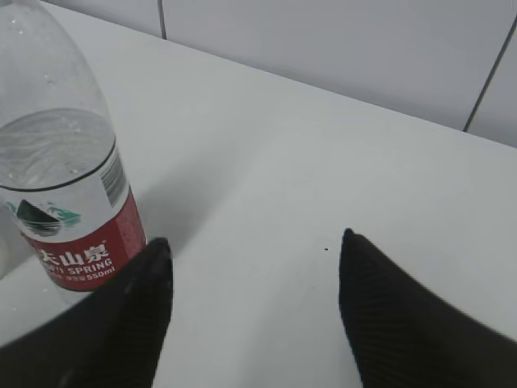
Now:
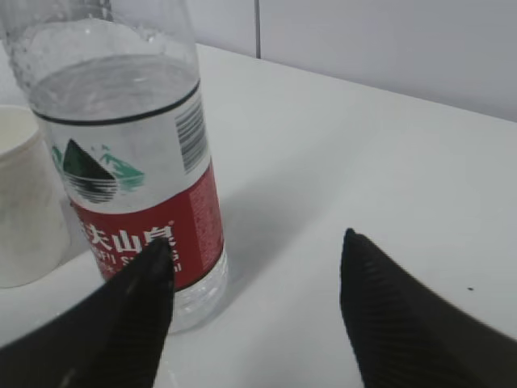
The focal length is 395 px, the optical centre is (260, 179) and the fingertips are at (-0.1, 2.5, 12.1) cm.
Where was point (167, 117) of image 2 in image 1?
[94, 176]
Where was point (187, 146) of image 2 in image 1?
[111, 189]
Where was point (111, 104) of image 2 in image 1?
[48, 172]
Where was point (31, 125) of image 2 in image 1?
out of view
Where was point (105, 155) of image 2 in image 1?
[50, 208]
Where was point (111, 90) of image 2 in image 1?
[46, 160]
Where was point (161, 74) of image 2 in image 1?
[84, 142]
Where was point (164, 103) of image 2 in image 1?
[90, 167]
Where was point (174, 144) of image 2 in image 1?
[101, 191]
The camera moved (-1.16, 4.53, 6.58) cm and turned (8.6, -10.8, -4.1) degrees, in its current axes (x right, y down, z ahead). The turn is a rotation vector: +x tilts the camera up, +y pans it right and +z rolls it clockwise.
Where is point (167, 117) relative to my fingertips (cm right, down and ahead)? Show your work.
Match in image 1: (94, 176)
Lens distortion: small
With the camera's turn undone = (94, 176) rotated by (-8.6, 10.8, 4.1) degrees = (174, 225)
Shift in y = 225 - 117 = 108 px
Pixels from centre = 225 - 179 = 46 px
Depth = (focal length · move down - pixels from centre · move ahead) / shift = (395 · 4.53 - 46 · 6.58) / 108 = (1789.35 - 302.68) / 108 = 1486.67 / 108 = 13.8 cm
Right of the camera = (x - centre x) · depth / focal length = (167 - 260) · 13.8 / 395 = -3.2 cm
Down from the camera = (y - centre y) · depth / focal length = (117 - 179) · 13.8 / 395 = -2.2 cm
From the fingertips = (right, down, depth) - fingertips = (-3.2, -2.2, 13.8) - (-0.1, 2.5, 12.1) = (-3.1, -4.7, 1.7) cm
Is that point where the fingertips would close? no
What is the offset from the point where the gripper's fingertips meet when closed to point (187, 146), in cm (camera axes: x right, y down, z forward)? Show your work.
Match in image 1: (111, 189)
Lens distortion: small
With the camera's turn undone = (111, 189) rotated by (-8.6, 10.8, 4.1) degrees = (188, 239)
Shift in y = 239 - 146 = 93 px
Pixels from centre = 239 - 179 = 60 px
Depth = (focal length · move down - pixels from centre · move ahead) / shift = (395 · 4.53 - 60 · 6.58) / 93 = (1789.35 - 394.8) / 93 = 1394.55 / 93 = 15.0 cm
Right of the camera = (x - centre x) · depth / focal length = (187 - 260) · 15.0 / 395 = -2.8 cm
Down from the camera = (y - centre y) · depth / focal length = (146 - 179) · 15.0 / 395 = -1.3 cm
From the fingertips = (right, down, depth) - fingertips = (-2.8, -1.3, 15.0) - (-0.1, 2.5, 12.1) = (-2.7, -3.8, 2.9) cm
Is that point where the fingertips would close? no
